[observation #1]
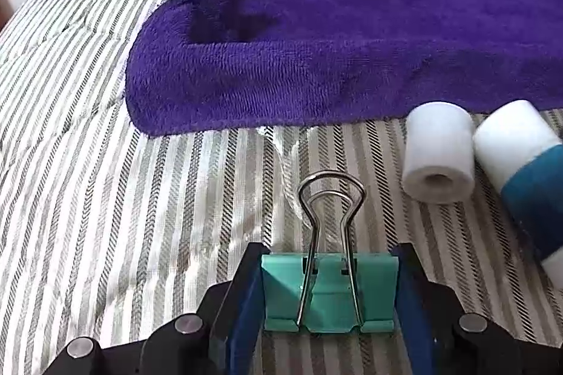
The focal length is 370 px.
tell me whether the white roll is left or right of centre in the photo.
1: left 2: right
2: right
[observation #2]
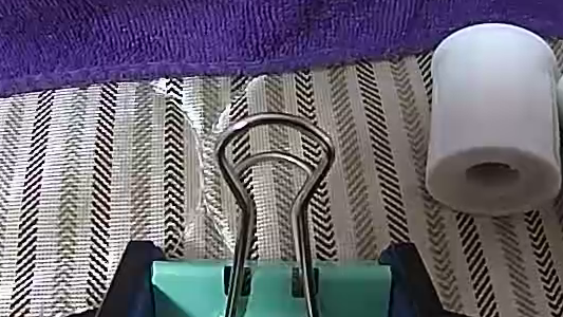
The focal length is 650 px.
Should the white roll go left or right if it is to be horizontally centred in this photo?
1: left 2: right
1: left
